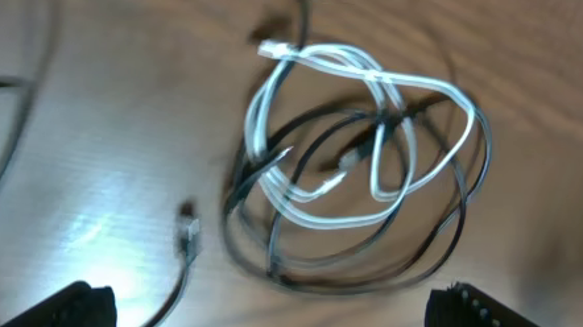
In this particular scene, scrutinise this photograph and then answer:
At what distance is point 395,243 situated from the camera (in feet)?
1.20

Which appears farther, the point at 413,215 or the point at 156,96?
the point at 413,215

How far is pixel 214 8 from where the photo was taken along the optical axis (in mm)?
241

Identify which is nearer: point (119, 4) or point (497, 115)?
point (119, 4)

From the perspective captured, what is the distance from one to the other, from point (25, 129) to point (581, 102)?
432 millimetres

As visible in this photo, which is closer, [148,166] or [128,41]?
[128,41]

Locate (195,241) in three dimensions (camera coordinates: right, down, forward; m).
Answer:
(-0.066, 0.054, 0.294)

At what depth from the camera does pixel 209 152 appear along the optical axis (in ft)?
0.90

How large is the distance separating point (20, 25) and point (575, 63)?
406 millimetres

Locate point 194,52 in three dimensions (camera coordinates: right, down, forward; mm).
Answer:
(-57, -65, 246)

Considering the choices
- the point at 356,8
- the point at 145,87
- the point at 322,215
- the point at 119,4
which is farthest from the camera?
the point at 322,215

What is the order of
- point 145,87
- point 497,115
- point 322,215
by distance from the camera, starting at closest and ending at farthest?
point 145,87
point 322,215
point 497,115

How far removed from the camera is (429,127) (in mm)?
332

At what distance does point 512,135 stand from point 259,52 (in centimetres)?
23.8

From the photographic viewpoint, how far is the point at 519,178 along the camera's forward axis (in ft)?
1.29

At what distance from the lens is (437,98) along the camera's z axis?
32.4cm

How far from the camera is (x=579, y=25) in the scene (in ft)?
1.15

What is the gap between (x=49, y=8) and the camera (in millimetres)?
211

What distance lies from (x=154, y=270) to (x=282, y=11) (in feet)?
0.62

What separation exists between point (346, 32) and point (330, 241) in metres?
0.16

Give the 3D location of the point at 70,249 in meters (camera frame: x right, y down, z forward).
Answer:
(-0.138, 0.054, 0.262)

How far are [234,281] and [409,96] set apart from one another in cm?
18.7

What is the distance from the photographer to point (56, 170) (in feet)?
0.79
